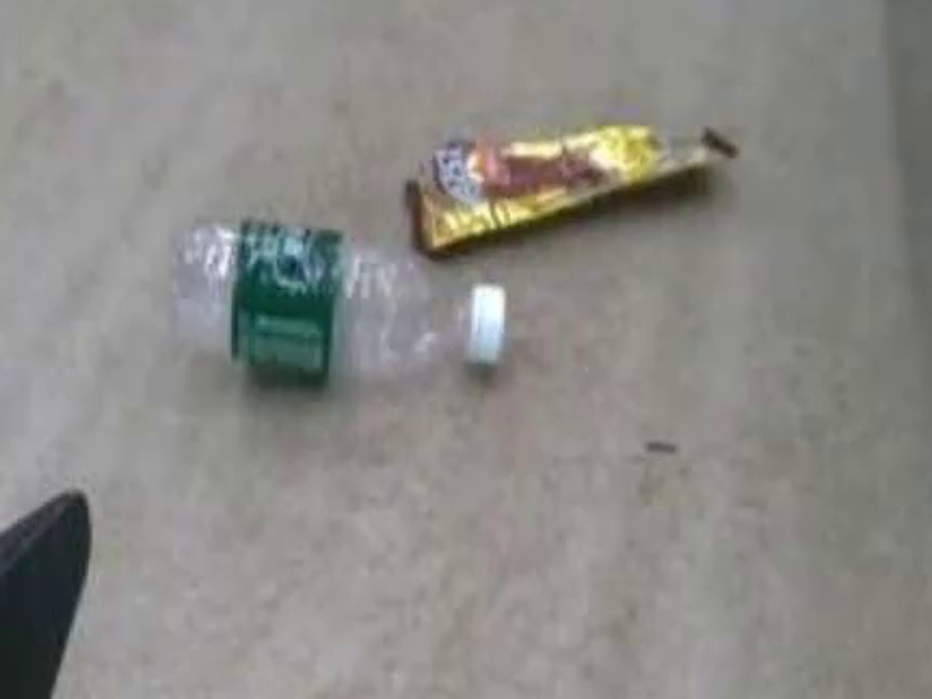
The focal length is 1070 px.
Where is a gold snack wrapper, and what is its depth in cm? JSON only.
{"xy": [478, 187], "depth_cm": 66.5}
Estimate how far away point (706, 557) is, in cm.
51.1
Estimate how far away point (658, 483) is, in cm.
53.9
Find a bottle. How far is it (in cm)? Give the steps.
Position in the image: (293, 301)
Endpoints: (176, 286), (501, 333)
Apparent size = sqrt((501 - 176)**2 + (333 - 286)**2) = 328 px
Physical size ~ 17.5 cm
Distance = focal length * physical size / apparent size = 1070 * 17.5 / 328 = 57.1 cm
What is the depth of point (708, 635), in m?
0.48
